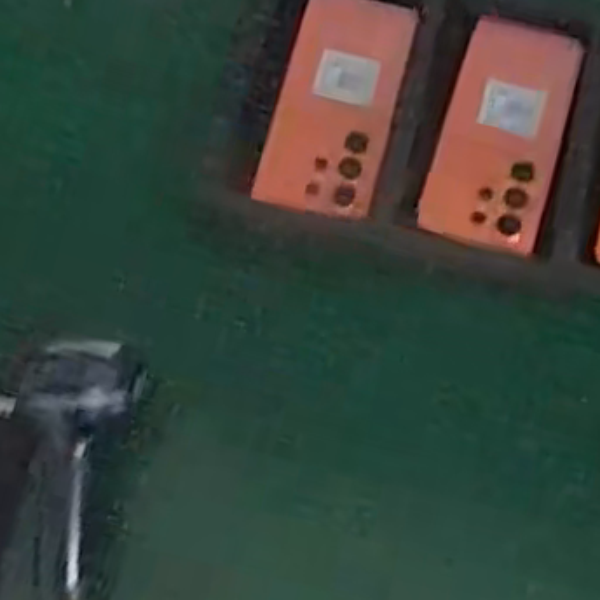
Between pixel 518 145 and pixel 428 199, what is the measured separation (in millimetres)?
70

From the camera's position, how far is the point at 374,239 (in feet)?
2.272

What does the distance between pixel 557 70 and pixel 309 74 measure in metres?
0.167

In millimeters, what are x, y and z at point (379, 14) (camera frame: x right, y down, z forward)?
(55, -196, 740)

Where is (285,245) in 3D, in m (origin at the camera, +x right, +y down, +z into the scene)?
(-0.009, -0.036, 0.700)

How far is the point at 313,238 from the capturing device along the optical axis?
69.8cm

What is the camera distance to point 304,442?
2.352 ft

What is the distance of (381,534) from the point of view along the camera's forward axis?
0.717 metres

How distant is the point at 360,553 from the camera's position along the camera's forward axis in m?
0.717

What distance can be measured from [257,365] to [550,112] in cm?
25.4

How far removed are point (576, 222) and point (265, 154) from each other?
20.2cm

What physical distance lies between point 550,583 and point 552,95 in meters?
0.319

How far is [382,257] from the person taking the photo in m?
0.694

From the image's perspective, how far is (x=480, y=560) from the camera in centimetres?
70.5

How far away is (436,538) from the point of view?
710 millimetres

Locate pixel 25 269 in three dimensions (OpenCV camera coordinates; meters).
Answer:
(-0.173, -0.020, 0.694)

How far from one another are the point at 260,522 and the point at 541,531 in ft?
0.601

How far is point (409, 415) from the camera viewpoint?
712 millimetres
